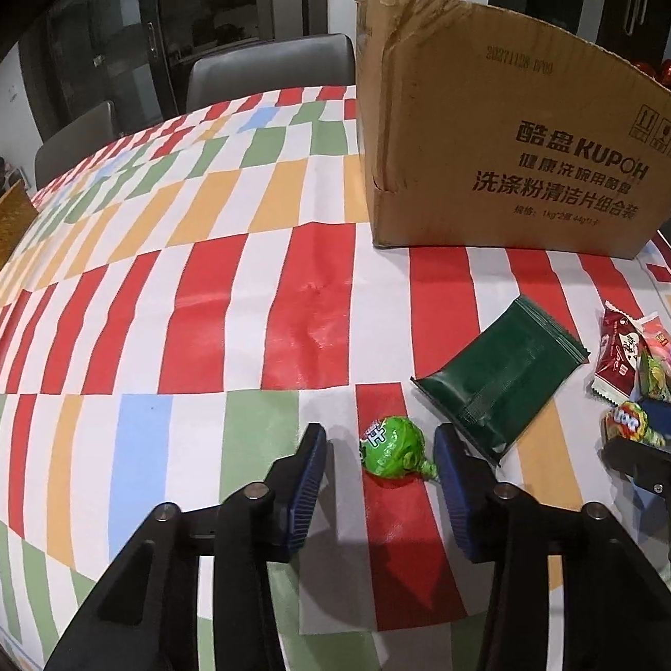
Question: Compute the norm of the vector from the green lollipop at (x=393, y=453) to the dark green packet at (x=502, y=382).
Answer: Approx. 6.2 cm

Question: Compute the norm of the vector from the red candy packet at (x=619, y=356) to the cardboard box at (x=518, y=150).
Answer: Approx. 11.8 cm

Question: Compute the norm of the vector from the multicoloured wrapper at (x=629, y=424) to the desk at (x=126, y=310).
Answer: Approx. 29.5 cm

Question: For this image, determine the depth of the desk.
Answer: Approx. 15.8 cm

Question: Ignore everything else; how wide is the green lollipop?
Answer: Approx. 2.4 cm

